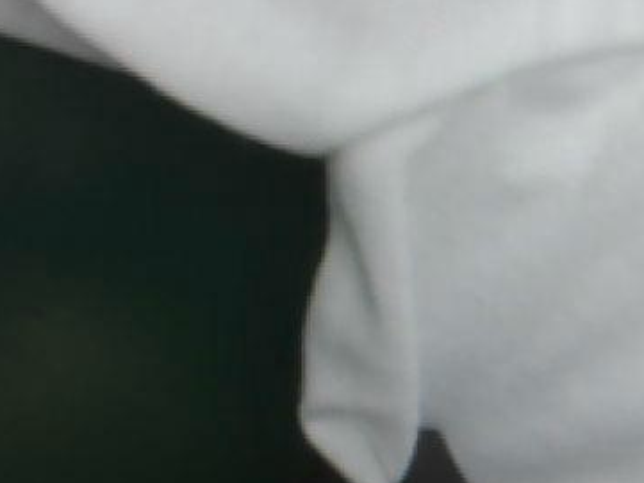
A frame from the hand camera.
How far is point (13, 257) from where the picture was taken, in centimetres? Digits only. 10.4
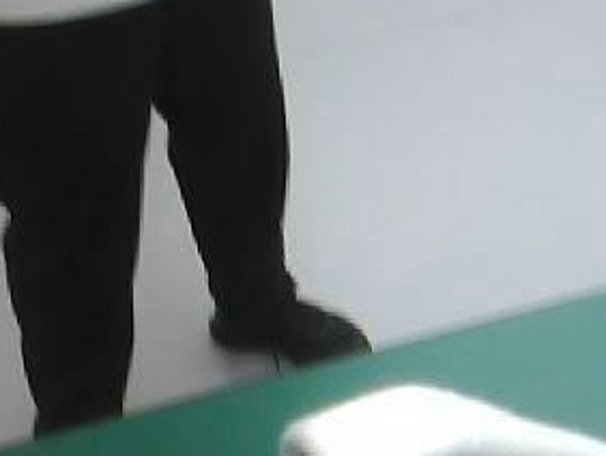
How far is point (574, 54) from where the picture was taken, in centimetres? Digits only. 185.5
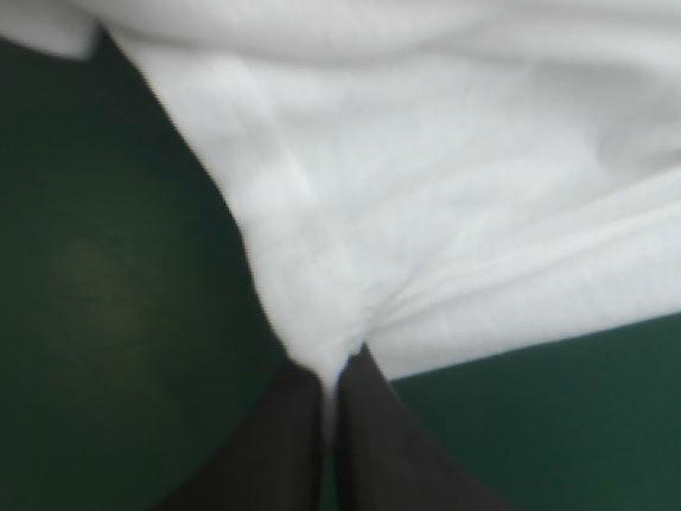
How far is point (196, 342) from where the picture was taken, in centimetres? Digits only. 16.2
